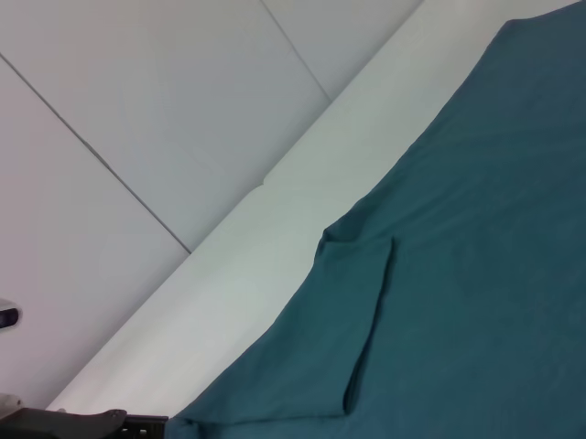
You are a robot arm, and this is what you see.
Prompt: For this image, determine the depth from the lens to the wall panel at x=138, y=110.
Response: 84.3 cm

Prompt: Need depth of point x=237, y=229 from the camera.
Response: 82.9 cm

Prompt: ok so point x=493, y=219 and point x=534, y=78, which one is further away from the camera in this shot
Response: point x=534, y=78

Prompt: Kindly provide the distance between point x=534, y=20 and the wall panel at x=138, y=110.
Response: 56.1 cm

